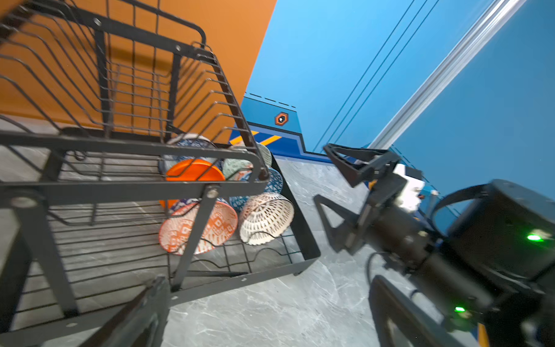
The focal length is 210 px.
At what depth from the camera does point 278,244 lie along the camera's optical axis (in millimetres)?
439

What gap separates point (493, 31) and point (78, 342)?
42.04 inches

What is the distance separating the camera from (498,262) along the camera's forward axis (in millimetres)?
164

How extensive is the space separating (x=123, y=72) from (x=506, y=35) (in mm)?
963

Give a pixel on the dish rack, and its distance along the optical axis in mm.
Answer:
(127, 149), 111 mm

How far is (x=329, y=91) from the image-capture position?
1.991ft

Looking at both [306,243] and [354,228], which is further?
[306,243]

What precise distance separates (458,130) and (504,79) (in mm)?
149

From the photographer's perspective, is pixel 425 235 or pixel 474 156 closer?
pixel 425 235

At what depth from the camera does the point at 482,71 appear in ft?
2.00

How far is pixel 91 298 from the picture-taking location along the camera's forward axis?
26.4cm

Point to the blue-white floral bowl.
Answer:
(191, 139)

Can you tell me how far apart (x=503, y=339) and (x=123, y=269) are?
0.43 meters

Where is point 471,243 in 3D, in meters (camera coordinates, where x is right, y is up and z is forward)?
(0.159, -0.054, 0.175)

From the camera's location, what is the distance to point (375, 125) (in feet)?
2.56

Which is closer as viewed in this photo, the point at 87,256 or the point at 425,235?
the point at 425,235

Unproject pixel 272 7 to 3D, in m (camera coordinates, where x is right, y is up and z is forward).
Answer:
(-0.010, 0.315, 0.413)

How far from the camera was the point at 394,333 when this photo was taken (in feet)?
0.28

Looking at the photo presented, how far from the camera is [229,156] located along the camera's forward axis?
0.14 metres
